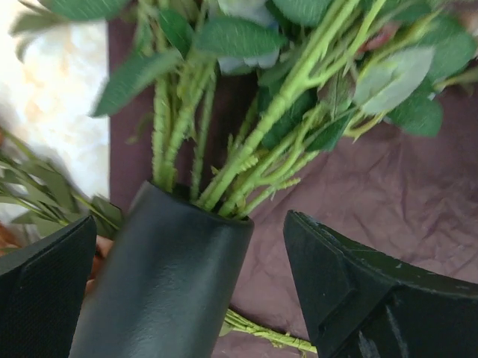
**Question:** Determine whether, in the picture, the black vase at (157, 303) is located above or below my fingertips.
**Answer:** below

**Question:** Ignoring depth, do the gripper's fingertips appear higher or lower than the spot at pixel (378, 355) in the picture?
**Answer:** higher

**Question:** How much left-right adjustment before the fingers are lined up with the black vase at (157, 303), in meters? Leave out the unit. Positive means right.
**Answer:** -0.020

